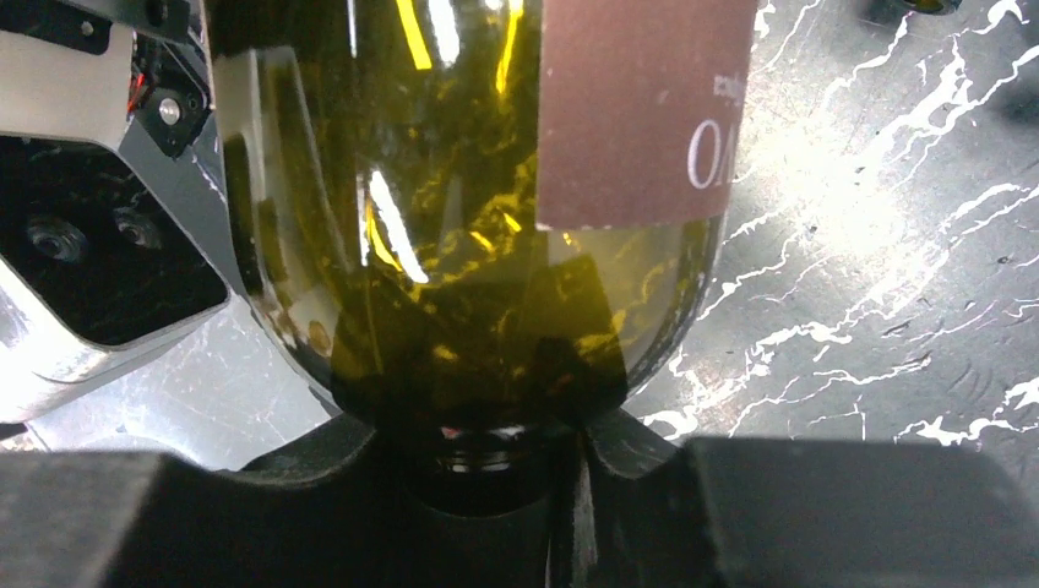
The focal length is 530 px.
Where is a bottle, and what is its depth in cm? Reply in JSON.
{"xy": [474, 244], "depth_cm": 7.5}
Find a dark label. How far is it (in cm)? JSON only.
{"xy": [643, 60], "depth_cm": 7.2}
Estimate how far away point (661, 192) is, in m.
0.080
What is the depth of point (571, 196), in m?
0.075
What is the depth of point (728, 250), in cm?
31.0
